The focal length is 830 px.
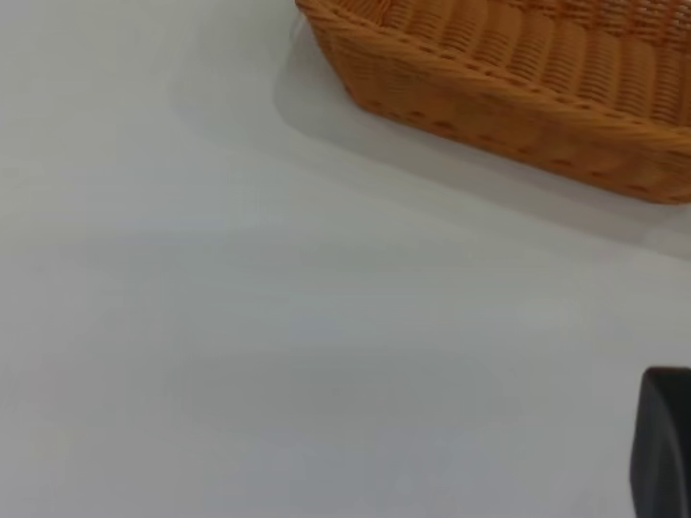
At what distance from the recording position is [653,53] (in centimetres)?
54.5

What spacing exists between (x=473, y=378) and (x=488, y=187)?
0.395 ft

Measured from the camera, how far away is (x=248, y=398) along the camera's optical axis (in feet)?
1.406

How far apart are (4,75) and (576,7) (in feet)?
1.207

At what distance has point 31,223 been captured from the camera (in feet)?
1.537

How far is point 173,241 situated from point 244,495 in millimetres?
146

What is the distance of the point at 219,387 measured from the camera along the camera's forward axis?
0.430 metres

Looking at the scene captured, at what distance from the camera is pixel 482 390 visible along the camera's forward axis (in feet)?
1.440

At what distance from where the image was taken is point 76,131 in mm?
496

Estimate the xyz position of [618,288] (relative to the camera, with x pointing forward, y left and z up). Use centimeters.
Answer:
(47.0, -15.7, -1.7)

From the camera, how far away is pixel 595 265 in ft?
1.561

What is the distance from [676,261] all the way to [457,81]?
0.172 metres

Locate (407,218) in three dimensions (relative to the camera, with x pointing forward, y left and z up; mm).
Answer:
(482, -36, 24)

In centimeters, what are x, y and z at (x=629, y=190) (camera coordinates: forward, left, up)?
(48.4, -16.8, 4.1)

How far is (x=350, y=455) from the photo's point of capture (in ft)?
1.372

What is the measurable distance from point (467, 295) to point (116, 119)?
233 mm

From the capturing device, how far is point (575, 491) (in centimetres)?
41.9

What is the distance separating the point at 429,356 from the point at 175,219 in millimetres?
162
